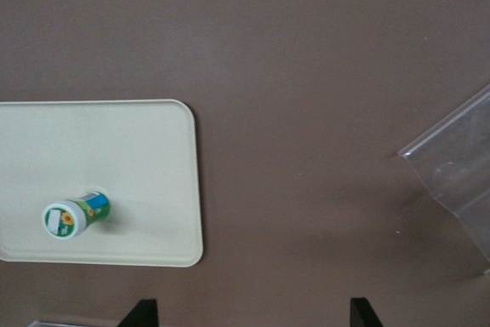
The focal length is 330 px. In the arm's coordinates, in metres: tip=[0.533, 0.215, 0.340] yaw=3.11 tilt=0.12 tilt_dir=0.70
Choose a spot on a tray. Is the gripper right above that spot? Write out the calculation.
Tray: pixel (144, 153)
Spot straight below the gripper: (291, 174)
Gap right in the picture ≈ -0.229 m
Gap up in the picture ≈ 0.035 m
Picture right, in the arm's axes = (cos(yaw), sin(yaw)) = (cos(3.11), sin(3.11)) = (-1.000, 0.032)
Picture up, in the arm's axes = (-sin(yaw), cos(yaw)) = (-0.032, -1.000)
Move = gap right * picture right + gap up * picture up = -0.229 * (-1.000, 0.032) + 0.035 * (-0.032, -1.000) = (0.228, -0.042) m
New position = tip + move = (0.533, 0.215) + (0.228, -0.042) = (0.761, 0.173) m
Length of the move = sqrt(0.228^2 + (-0.042)^2) = 0.232 m
Lined up (within 0.02 m)? 0.232 >= 0.02, so no
